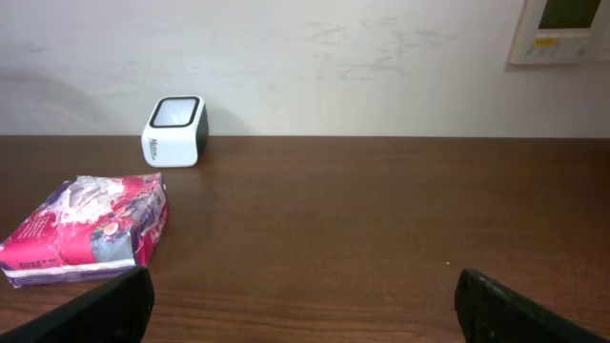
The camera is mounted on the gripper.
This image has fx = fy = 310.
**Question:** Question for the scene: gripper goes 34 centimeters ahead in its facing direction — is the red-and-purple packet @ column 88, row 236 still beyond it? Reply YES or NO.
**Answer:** NO

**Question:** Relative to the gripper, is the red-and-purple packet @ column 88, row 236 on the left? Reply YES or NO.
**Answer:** YES

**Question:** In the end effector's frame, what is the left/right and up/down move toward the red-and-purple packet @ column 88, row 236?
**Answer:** left: 20.3 centimeters / down: 10.6 centimeters

